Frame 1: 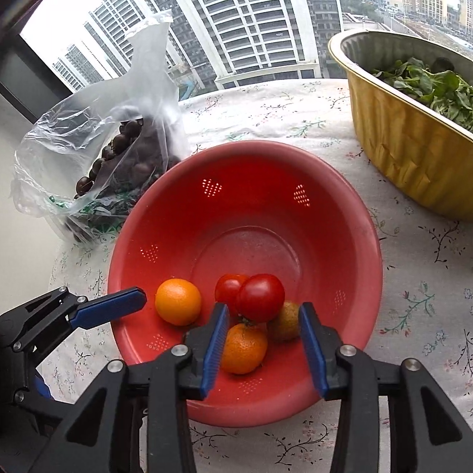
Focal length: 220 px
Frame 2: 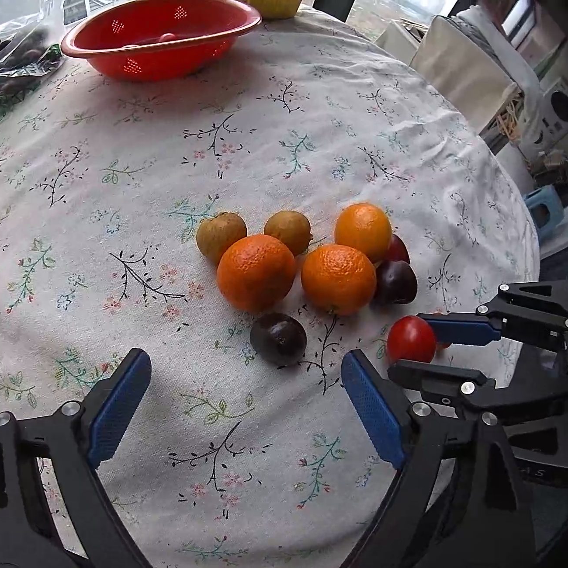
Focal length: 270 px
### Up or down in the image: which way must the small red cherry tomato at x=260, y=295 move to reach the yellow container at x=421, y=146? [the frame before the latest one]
Up.

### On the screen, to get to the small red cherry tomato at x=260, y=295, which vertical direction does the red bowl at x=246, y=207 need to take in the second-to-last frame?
Down.

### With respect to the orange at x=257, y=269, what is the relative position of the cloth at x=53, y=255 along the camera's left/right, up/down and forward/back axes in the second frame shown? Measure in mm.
Left by 126 millimeters, then up by 11 millimeters, then forward by 20 millimeters.

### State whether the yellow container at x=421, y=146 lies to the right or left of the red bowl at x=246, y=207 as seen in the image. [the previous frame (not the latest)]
Right.

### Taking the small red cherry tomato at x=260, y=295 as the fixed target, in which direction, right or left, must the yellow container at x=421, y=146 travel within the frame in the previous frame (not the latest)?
Left.

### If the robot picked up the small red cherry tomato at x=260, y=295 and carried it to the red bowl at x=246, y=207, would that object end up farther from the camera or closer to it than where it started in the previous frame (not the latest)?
Farther.

